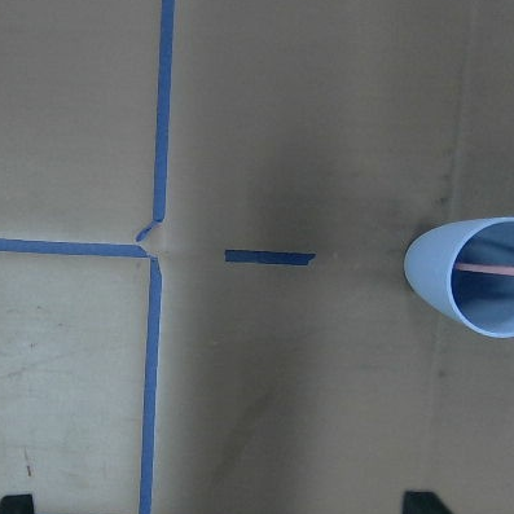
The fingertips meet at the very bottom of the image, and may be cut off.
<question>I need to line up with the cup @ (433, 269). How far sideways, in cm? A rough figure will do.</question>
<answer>right by 17 cm</answer>
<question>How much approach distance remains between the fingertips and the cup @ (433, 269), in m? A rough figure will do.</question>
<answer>roughly 0.27 m</answer>
